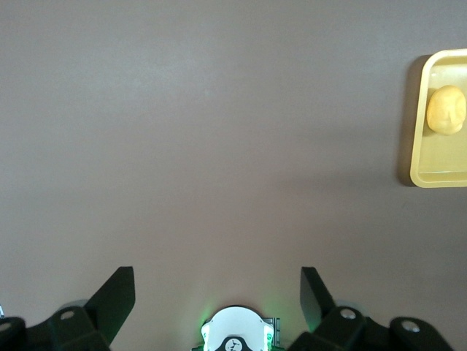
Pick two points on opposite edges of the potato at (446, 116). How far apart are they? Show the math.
Actual span ≈ 9.1 cm
Endpoints: (446, 85), (446, 134)
Apparent span = 134 − 85 = 49 px
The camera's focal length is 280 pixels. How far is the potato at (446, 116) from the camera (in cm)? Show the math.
Depth = focal length × actual span ÷ apparent span = 280 × 9.1 ÷ 49 = 52.0 cm
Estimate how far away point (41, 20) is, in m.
0.56
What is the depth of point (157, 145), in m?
0.61
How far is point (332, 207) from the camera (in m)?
0.62
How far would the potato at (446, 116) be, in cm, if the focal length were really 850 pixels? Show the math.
Depth = focal length × actual span ÷ apparent span = 850 × 9.1 ÷ 49 = 157.9 cm
